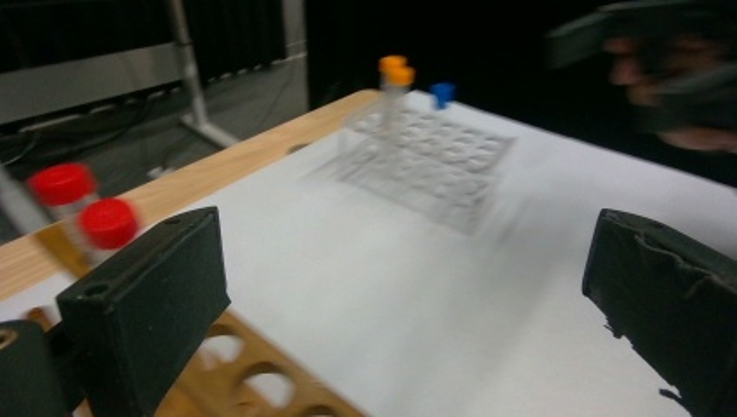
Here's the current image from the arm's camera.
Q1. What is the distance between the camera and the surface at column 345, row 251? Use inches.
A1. Somewhere near 13.1 in.

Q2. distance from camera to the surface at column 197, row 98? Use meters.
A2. Somewhere near 1.674 m.

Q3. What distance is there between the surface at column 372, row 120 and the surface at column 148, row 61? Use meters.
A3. Best guess: 1.513 m.

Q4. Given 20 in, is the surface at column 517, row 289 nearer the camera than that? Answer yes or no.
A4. yes

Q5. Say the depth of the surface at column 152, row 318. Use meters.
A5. 0.064 m from the camera.

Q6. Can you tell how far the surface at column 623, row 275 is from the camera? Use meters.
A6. It's 0.077 m away.

